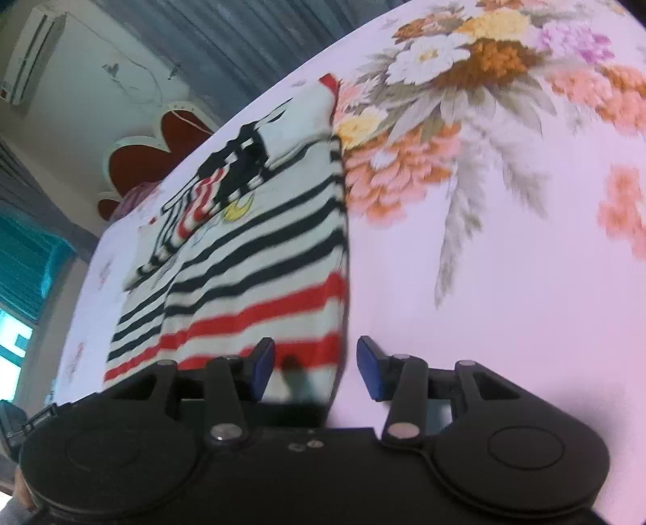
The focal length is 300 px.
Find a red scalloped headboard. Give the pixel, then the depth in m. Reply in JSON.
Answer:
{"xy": [162, 141], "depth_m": 1.668}

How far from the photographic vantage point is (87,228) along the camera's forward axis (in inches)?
76.14

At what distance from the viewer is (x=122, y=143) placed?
163.2cm

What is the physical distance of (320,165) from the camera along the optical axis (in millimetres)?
263

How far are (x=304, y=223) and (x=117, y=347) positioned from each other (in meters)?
0.359

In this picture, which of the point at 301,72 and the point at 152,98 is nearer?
the point at 301,72

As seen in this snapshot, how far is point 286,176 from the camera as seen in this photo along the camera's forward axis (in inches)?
11.34

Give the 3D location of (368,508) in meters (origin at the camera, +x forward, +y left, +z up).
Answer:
(0.037, -0.008, -0.037)

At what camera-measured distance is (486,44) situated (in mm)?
217

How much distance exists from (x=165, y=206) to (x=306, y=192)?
0.455 metres

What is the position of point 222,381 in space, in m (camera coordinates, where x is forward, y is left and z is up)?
(0.079, 0.027, -0.030)

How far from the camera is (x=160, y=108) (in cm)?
149.3

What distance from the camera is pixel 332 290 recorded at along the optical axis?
0.608 feet

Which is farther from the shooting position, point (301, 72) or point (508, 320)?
point (301, 72)

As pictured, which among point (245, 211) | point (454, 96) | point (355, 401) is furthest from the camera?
point (245, 211)

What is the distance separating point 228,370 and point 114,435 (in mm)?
43

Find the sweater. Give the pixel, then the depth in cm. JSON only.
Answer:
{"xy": [259, 275], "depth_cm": 23.3}

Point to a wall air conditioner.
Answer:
(32, 53)

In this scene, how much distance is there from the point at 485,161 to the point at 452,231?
2.41 inches

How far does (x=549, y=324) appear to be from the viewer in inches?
4.30
